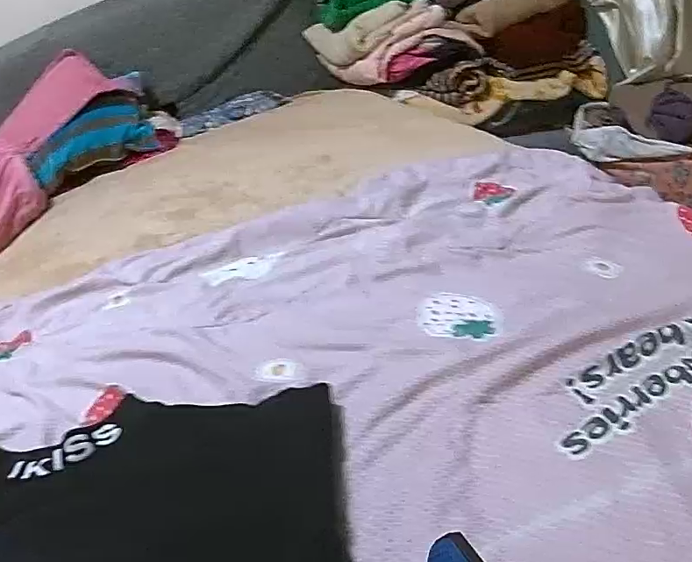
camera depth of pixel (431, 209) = 606 mm.
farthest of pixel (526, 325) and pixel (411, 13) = Pixel (411, 13).
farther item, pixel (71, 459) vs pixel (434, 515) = Pixel (71, 459).
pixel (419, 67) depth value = 1530 mm.
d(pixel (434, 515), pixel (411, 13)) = 1582 mm.
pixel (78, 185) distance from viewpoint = 1522 mm.
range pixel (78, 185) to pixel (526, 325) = 1520 mm.
